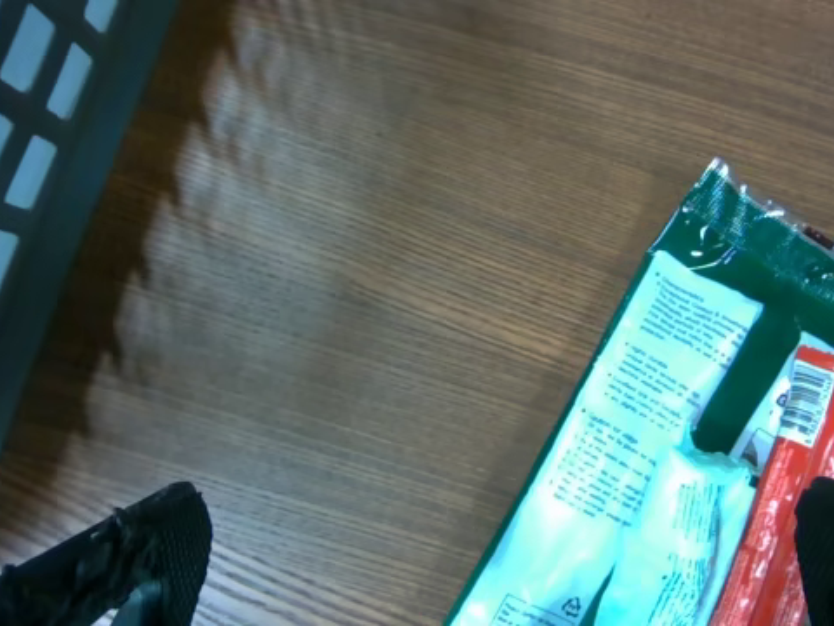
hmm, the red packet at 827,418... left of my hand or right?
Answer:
Right
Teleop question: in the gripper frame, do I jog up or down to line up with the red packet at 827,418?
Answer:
Down
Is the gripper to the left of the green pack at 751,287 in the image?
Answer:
Yes
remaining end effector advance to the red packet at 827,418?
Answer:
0.120 metres
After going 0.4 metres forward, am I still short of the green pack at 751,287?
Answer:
No
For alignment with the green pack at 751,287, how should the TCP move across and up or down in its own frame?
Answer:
Right: 0.111 metres, down: 0.027 metres
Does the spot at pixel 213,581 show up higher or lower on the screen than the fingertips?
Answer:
Lower
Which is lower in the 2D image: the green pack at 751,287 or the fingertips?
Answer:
The fingertips
